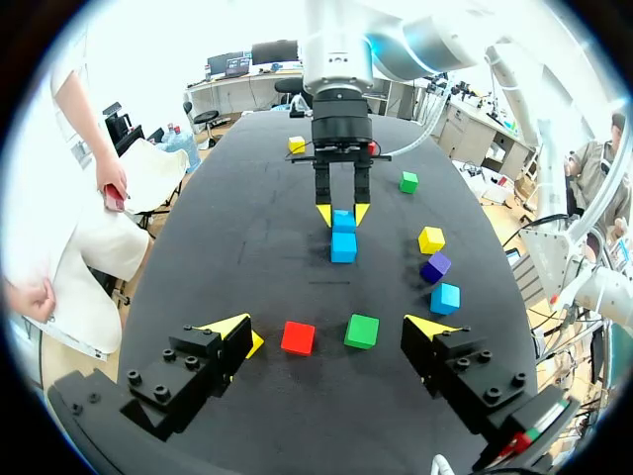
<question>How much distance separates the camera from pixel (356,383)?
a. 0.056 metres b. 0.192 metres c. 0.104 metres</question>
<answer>b</answer>
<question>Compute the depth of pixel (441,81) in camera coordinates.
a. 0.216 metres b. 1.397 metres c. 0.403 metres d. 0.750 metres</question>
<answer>b</answer>
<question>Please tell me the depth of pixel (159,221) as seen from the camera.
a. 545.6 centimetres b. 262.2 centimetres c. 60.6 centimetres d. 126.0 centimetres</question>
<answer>d</answer>
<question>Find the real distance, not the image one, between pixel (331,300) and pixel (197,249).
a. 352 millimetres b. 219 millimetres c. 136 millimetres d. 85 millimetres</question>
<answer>b</answer>
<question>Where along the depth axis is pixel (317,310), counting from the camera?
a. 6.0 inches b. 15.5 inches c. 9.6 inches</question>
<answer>c</answer>
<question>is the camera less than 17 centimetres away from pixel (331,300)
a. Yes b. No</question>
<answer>b</answer>
